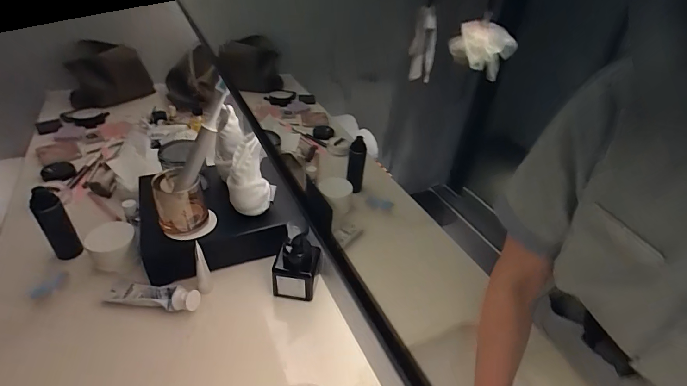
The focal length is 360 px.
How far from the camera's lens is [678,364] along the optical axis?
31.4cm

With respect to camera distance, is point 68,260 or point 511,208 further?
point 68,260

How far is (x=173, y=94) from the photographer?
111.9cm

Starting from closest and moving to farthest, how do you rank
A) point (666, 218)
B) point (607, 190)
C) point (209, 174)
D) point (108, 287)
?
1. point (666, 218)
2. point (607, 190)
3. point (108, 287)
4. point (209, 174)

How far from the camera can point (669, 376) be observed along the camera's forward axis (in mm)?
331

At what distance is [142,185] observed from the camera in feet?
2.266

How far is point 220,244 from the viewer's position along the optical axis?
0.588m

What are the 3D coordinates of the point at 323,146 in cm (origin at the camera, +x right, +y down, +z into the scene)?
(-5.8, -13.4, 102.1)

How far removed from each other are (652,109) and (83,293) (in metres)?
0.756

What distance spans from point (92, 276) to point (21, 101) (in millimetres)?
904

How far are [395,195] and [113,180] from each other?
0.637 m

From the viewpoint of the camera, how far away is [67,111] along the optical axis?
3.448 ft

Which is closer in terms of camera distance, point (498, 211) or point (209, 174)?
point (498, 211)

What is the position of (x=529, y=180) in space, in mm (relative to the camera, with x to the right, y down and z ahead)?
(216, -14, 415)

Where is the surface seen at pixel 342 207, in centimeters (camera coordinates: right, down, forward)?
(-0.2, 3.1, 75.8)

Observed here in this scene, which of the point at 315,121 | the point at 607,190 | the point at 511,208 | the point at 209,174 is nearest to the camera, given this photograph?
the point at 607,190

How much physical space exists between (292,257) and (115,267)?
298 millimetres

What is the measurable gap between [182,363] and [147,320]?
99 millimetres

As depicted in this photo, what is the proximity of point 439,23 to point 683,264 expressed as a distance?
1.184 meters

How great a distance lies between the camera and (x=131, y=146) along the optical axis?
82.8cm

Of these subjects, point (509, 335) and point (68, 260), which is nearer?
point (509, 335)

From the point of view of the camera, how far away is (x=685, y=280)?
0.296 meters

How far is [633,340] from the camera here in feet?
1.134
